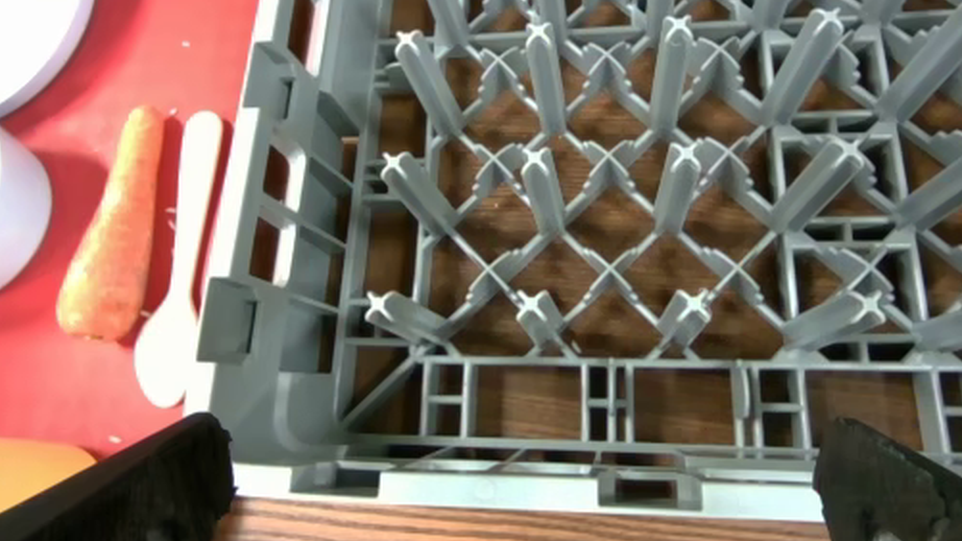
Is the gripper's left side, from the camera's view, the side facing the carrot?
yes

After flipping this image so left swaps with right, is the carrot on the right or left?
right

